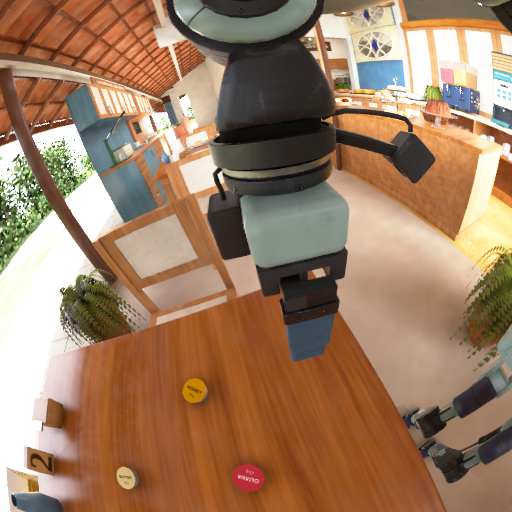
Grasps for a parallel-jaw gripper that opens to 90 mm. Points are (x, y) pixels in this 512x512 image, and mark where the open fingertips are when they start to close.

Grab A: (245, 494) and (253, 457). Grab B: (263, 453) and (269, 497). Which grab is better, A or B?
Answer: A

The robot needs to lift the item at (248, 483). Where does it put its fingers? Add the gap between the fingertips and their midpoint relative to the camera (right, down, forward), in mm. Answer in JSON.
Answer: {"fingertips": [[238, 460], [263, 493]], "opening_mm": 66, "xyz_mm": [-8, 314, 198]}

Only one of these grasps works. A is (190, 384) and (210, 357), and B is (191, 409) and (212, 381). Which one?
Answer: B

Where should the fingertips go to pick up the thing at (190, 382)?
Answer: [[189, 407], [205, 376]]

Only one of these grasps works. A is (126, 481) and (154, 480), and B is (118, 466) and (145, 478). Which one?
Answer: B

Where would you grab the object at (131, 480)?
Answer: [[127, 462], [134, 493]]

